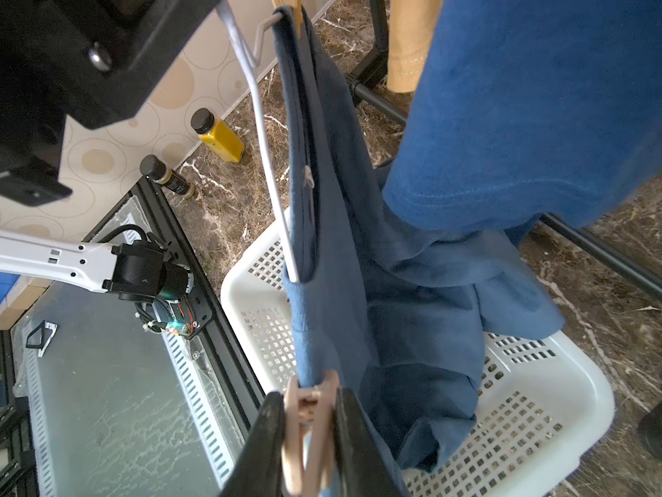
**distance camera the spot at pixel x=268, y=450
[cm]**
6.8 cm

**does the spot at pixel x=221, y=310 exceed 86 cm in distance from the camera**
no

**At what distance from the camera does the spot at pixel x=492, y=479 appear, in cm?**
26.1 cm

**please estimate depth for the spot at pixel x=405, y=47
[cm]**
15.7 cm

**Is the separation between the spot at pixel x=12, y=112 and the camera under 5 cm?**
no

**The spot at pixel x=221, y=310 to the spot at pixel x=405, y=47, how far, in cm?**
46.0 cm

